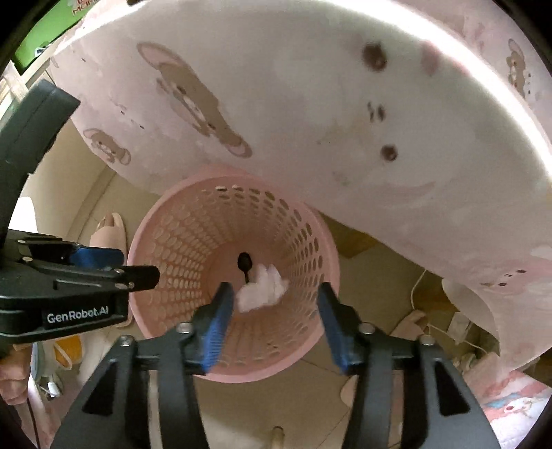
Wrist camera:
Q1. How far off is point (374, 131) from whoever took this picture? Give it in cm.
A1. I'd say 5.5cm.

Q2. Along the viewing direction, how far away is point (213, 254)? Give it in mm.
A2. I'd say 414mm.

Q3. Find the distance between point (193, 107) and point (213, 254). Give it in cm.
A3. Somewhere around 34.8cm.

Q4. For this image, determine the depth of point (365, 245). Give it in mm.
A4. I'd estimate 340mm.

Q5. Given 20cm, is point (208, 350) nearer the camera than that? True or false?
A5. True

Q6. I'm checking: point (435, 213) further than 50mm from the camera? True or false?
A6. True

